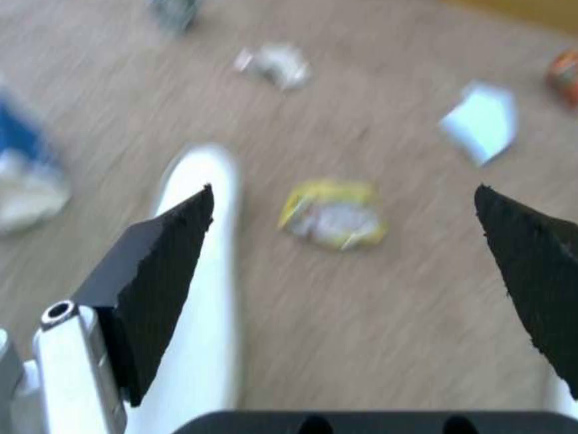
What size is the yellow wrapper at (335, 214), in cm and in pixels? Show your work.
Real span ~ 11.8 cm
Edge pixels: (282, 210), (380, 218)
Span in pixels = sqrt((380 - 282)**2 + (218 - 210)**2) = 98 px
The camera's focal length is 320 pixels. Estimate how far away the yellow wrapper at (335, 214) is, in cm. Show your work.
Distance = focal length * real span / span in pixels = 320 * 11.8 / 98 = 38.5 cm
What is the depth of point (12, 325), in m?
0.277
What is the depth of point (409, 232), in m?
0.383
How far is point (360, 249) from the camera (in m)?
0.361
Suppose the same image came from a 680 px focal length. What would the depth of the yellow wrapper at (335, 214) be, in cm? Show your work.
Distance = focal length * real span / span in pixels = 680 * 11.8 / 98 = 81.9 cm
